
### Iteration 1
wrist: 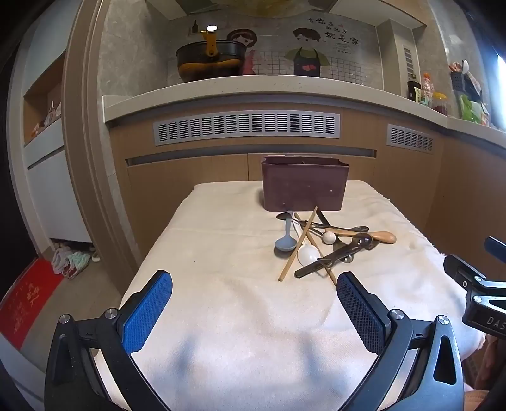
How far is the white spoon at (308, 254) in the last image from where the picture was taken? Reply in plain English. Relative to the camera, the white spoon at (308, 254) in the last image sits at a depth of 27.8 cm.

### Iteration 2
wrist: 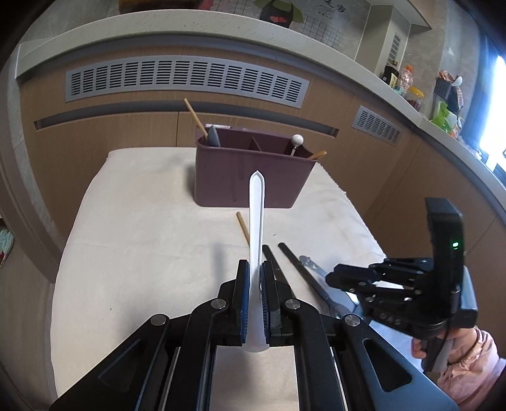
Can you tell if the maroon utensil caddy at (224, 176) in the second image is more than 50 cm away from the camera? No
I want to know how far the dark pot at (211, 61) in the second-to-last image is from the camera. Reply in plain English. Along the camera's viewing axis, the dark pot at (211, 61) in the second-to-last image is 55.5 cm out.
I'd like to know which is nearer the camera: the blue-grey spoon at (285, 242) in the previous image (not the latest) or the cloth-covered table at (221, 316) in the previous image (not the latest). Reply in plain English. Measured from the camera, the closer of the blue-grey spoon at (285, 242) in the previous image (not the latest) and the cloth-covered table at (221, 316) in the previous image (not the latest) is the cloth-covered table.
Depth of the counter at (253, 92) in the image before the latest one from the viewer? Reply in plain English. The depth of the counter at (253, 92) in the image before the latest one is 46.8 cm.
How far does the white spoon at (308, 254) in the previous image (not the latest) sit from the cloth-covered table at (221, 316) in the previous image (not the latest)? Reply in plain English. The distance separating the cloth-covered table at (221, 316) in the previous image (not the latest) and the white spoon at (308, 254) in the previous image (not the latest) is roughly 15.4 cm.
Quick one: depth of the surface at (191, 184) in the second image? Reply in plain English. The surface at (191, 184) in the second image has a depth from the camera of 33.2 cm.
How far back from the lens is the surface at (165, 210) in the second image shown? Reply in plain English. Looking through the camera, the surface at (165, 210) in the second image shown is about 27.5 cm away.
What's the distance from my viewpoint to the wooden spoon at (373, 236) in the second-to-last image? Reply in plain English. The camera depth at the wooden spoon at (373, 236) in the second-to-last image is 30.0 cm.
